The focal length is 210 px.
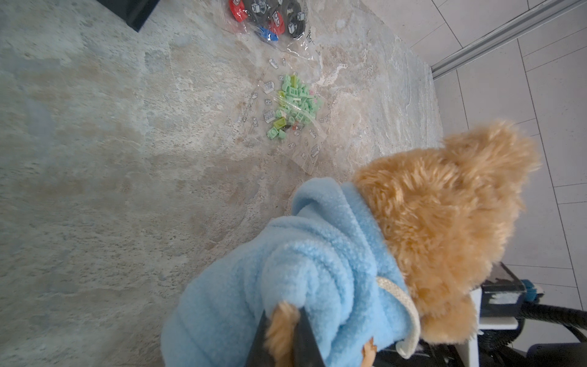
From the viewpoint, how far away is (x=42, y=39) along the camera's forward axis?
0.406ft

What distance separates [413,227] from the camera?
0.114 metres

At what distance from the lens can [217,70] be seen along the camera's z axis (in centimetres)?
19.0

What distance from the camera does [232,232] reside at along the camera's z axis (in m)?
0.176

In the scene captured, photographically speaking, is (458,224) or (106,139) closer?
(458,224)

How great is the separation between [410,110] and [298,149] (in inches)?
14.99

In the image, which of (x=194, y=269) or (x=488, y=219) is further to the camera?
(x=194, y=269)

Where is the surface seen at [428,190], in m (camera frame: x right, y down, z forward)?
(0.082, -0.002, 0.115)

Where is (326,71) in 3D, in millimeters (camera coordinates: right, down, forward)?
(62, -166, 292)

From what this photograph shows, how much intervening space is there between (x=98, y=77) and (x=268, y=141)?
133 millimetres

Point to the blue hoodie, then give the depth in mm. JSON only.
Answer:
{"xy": [317, 270], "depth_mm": 89}

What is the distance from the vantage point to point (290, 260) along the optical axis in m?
0.087

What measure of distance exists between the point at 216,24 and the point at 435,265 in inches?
9.99

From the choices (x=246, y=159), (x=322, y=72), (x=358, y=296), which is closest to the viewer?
(x=358, y=296)

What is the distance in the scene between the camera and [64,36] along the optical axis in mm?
130

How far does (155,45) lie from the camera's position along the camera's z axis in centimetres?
16.1

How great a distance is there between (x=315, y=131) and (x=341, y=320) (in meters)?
0.196

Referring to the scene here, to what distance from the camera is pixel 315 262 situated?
3.53 inches
